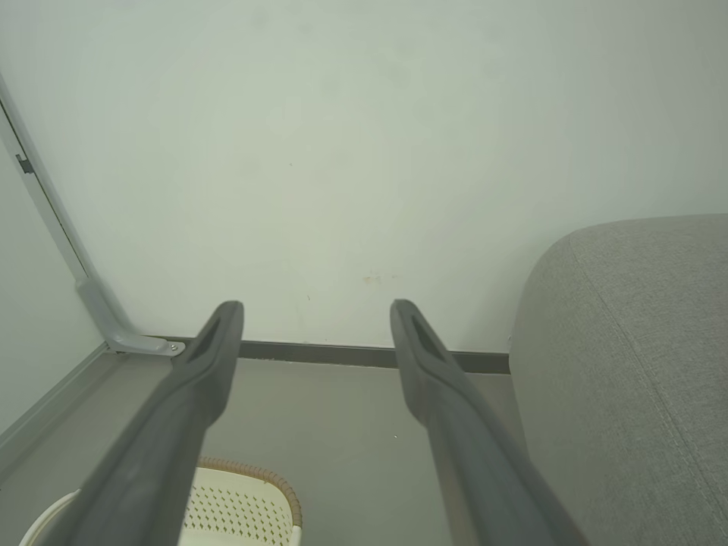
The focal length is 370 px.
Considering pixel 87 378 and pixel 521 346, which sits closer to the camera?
pixel 521 346

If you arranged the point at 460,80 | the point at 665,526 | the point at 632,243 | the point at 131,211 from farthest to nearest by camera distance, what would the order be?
the point at 131,211 → the point at 460,80 → the point at 632,243 → the point at 665,526

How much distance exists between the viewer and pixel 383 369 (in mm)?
764

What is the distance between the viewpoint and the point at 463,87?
0.51 metres

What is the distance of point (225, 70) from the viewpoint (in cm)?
54.6

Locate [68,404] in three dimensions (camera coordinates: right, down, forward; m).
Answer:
(-0.648, 0.287, 0.724)

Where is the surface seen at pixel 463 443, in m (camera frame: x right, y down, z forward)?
(0.018, 0.031, 0.067)

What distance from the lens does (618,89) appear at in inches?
18.66

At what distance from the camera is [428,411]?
0.08m

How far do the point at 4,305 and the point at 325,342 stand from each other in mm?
622

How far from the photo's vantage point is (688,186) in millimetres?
508

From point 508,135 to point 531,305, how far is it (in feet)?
0.75

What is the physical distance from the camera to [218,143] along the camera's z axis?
604mm

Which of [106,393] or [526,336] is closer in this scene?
[526,336]

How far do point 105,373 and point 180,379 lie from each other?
0.97 meters

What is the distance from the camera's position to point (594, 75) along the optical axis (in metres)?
0.47

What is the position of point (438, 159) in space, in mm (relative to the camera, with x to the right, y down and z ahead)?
(106, -162, 555)

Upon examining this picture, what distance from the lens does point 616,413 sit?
0.28m

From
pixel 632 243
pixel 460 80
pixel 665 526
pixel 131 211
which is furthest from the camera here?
pixel 131 211

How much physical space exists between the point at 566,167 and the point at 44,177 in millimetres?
932

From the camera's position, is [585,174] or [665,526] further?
[585,174]

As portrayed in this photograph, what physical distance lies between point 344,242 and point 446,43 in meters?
0.31

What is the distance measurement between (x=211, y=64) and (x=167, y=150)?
16.9 cm
